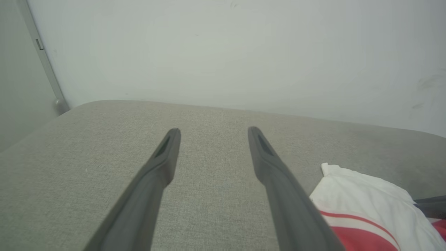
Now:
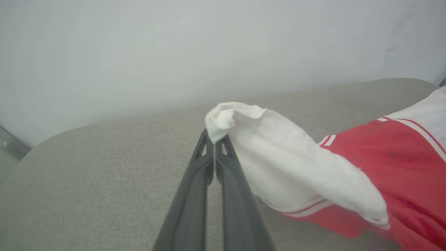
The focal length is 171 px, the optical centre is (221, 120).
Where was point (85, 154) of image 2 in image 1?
[125, 113]
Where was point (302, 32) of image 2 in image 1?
[328, 70]
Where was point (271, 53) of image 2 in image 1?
[297, 83]
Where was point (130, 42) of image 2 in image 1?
[184, 47]
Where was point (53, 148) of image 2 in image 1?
[100, 105]
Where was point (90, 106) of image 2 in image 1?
[135, 90]
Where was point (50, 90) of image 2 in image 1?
[110, 69]
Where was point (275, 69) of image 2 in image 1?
[298, 98]
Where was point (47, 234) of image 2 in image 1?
[78, 153]
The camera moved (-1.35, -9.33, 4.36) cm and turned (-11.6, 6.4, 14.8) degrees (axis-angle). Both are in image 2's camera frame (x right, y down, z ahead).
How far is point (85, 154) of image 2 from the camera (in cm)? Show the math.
Match in image 1: (125, 113)
Lens distortion: small
Corrected for the turn = (125, 113) rotated by (11.6, -6.4, -14.8) degrees = (93, 106)
Shift in y = 106 - 154 = -48 px
Pixels from centre = 106 - 120 = -14 px
Depth = (focal length · move down - pixels from centre · move ahead) / shift = (171 · (-9.33) - (-14) · 4.36) / (-48) = (-1595.43 - (-61.04)) / (-48) = -1534.39 / (-48) = 32.0 cm
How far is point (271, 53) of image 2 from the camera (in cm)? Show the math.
Match in image 1: (297, 83)
Lens distortion: small
Corrected for the turn = (297, 83) rotated by (11.6, -6.4, -14.8) degrees = (263, 30)
Shift in y = 30 - 53 = -23 px
Pixels from centre = 30 - 120 = -90 px
Depth = (focal length · move down - pixels from centre · move ahead) / shift = (171 · (-9.33) - (-90) · 4.36) / (-23) = (-1595.43 - (-392.4)) / (-23) = -1203.03 / (-23) = 52.3 cm
